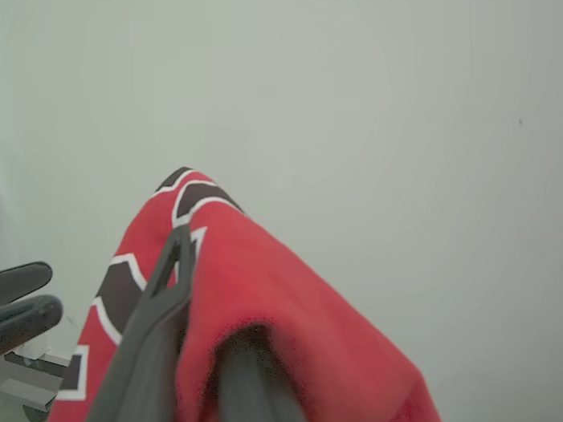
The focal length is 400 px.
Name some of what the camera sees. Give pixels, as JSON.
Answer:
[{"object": "jersey", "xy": [326, 350]}]

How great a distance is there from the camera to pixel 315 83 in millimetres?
605

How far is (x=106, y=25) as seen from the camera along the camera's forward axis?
2.055 feet

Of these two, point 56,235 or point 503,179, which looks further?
point 56,235

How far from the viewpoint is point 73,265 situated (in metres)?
0.80

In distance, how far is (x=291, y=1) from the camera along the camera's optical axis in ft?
1.93

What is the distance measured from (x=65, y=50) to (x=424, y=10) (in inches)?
23.01

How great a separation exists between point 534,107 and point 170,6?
1.743ft

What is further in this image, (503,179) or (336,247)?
(336,247)

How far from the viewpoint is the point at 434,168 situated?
0.58 metres

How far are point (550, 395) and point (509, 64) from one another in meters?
0.46

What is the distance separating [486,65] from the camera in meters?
0.54

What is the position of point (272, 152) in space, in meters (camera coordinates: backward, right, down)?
(-0.651, -0.017, -0.096)

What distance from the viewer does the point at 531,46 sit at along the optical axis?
1.705ft

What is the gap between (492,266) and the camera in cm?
59.4

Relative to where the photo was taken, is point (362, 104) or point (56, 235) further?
point (56, 235)

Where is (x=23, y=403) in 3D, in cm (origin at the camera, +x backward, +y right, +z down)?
(-77.0, -57.1, 43.6)

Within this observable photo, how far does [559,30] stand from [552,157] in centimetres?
15.0
